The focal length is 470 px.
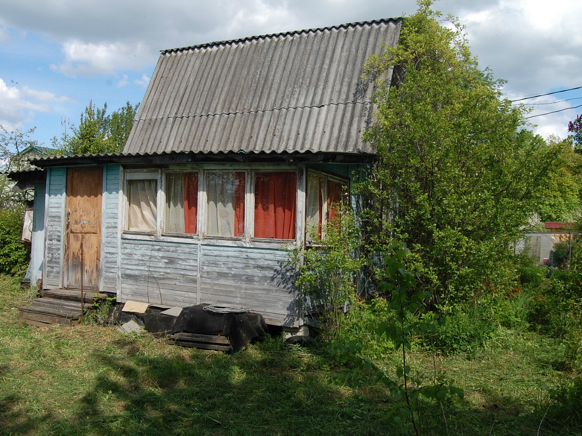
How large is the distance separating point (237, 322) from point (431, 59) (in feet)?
23.3

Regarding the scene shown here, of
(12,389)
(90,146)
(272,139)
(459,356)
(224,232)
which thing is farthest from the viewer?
(90,146)

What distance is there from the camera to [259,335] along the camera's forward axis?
7254 millimetres

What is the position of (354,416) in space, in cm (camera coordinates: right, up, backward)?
(65, -204, -485)

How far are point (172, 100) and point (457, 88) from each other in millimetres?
6735

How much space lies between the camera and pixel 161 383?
18.7ft

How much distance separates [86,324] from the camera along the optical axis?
8.32m

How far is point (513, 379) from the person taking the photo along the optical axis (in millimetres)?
5897

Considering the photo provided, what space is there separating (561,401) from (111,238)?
7472 mm

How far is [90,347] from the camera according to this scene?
278 inches

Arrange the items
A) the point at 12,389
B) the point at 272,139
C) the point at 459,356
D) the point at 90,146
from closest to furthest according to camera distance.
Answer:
the point at 12,389 → the point at 459,356 → the point at 272,139 → the point at 90,146

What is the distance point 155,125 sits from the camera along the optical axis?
1139cm

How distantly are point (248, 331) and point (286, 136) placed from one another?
164 inches

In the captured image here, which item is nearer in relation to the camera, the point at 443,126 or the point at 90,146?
the point at 443,126

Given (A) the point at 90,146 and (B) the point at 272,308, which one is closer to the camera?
(B) the point at 272,308

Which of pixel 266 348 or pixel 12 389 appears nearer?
pixel 12 389

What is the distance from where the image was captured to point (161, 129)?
11206mm

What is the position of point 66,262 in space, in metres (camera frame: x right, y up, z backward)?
(-4.49, -0.88, -9.40)

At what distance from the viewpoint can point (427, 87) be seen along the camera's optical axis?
7928mm

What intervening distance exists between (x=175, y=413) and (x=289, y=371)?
70.7 inches

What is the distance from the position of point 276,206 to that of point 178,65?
6689 millimetres

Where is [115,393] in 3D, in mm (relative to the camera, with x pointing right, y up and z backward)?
(-1993, -1998, -5349)

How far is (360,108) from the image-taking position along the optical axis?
30.2 ft
